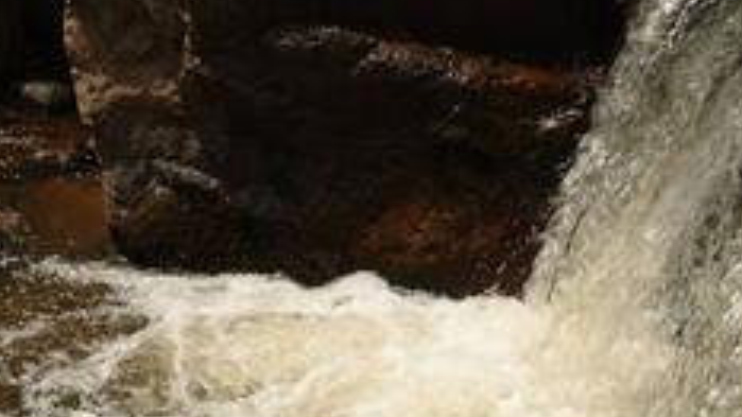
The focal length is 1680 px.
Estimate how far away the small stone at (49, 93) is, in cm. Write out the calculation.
Edges: (17, 92), (74, 97)
True size ≈ 30.9 cm
Size in pixels = √((74 - 17)² + (97 - 92)²) = 57 px
Distance = focal length × true size / size in pixels = 1680 × 30.9 / 57 = 910.7 cm
